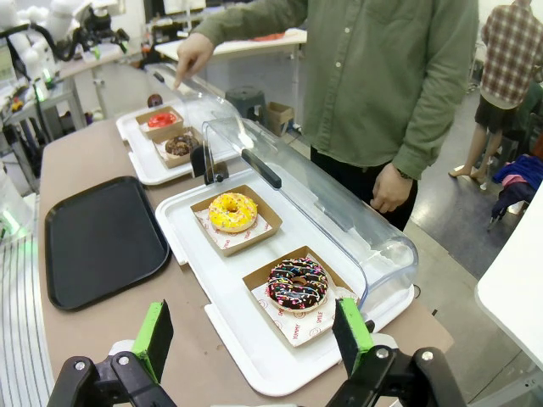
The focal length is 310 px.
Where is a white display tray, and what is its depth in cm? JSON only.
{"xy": [276, 368], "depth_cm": 38.8}
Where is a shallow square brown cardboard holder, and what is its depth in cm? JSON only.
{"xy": [266, 212], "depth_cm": 59.4}
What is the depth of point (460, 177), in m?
2.027
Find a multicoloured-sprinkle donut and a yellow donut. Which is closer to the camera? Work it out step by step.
Multicoloured-sprinkle donut: pixel (297, 287), depth ≈ 44.8 cm
Yellow donut: pixel (232, 211), depth ≈ 59.4 cm
Comparison: 44.8 < 59.4
Answer: multicoloured-sprinkle donut
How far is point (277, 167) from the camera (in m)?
0.478
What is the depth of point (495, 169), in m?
2.005
